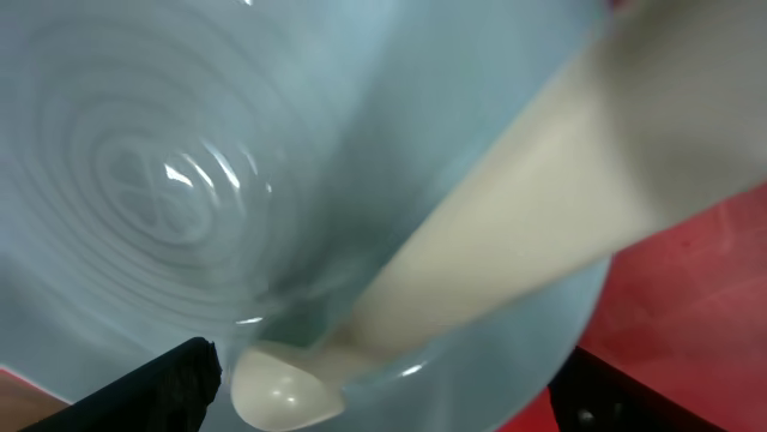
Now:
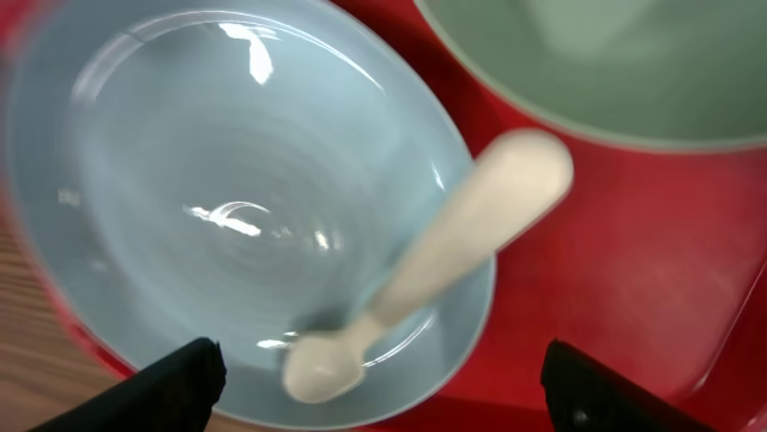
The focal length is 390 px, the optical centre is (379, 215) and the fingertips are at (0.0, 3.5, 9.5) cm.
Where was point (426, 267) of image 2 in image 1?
[460, 271]
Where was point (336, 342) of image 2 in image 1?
[299, 366]
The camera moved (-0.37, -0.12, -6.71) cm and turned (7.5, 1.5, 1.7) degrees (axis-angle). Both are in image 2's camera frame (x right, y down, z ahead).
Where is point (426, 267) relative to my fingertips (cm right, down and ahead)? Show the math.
Same point in image 1: (460, 271)
Lens distortion: small
Corrected for the turn = (460, 271) rotated by (-7.5, -1.5, -1.7) degrees = (454, 322)
Shift in y = 322 − 267 = 55 px
Pixels from centre = 322 − 215 = 107 px
Depth = (focal length × move down − pixels from centre × move ahead) / shift = (390 × (-0.12) − 107 × (-6.71)) / 55 = (-46.8 − (-717.97)) / 55 = 671.17 / 55 = 12.2 cm
Right of the camera = (x − centre x) × depth / focal length = (426 − 379) × 12.2 / 390 = 1.5 cm
Down from the camera = (y − centre y) × depth / focal length = (267 − 215) × 12.2 / 390 = 1.6 cm
From the fingertips = (right, down, depth) − fingertips = (1.5, 1.6, 12.2) − (0.0, 3.5, 9.5) = (1.5, -1.9, 2.7) cm
If I closed now, would that point be between the fingertips? no
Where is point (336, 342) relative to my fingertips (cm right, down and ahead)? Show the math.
Same point in image 1: (299, 366)
Lens distortion: small
Corrected for the turn = (299, 366) rotated by (-7.5, -1.5, -1.7) degrees = (288, 432)
Shift in y = 432 − 342 = 90 px
Pixels from centre = 432 − 215 = 217 px
Depth = (focal length × move down − pixels from centre × move ahead) / shift = (390 × (-0.12) − 217 × (-6.71)) / 90 = (-46.8 − (-1456.07)) / 90 = 1409.27 / 90 = 15.7 cm
Right of the camera = (x − centre x) × depth / focal length = (336 − 379) × 15.7 / 390 = -1.7 cm
Down from the camera = (y − centre y) × depth / focal length = (342 − 215) × 15.7 / 390 = 5.1 cm
From the fingertips = (right, down, depth) − fingertips = (-1.7, 5.1, 15.7) − (0.0, 3.5, 9.5) = (-1.7, 1.6, 6.2) cm
If I closed now, would that point be between the fingertips? no
